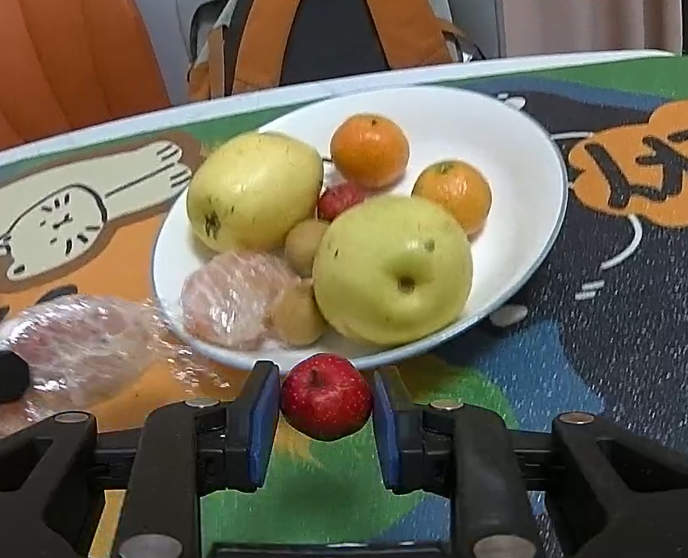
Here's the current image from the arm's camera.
The z-distance from the camera to pixel [259, 157] is 29.0 centimetres.
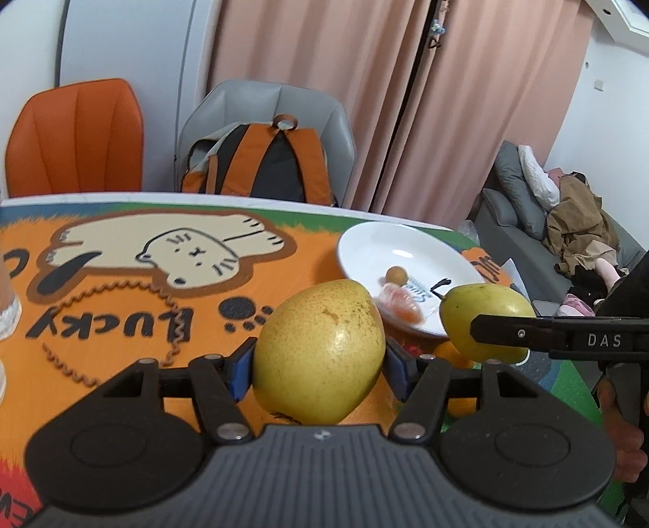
The z-distance from the camera to pixel [376, 144] is 152.1 centimetres.
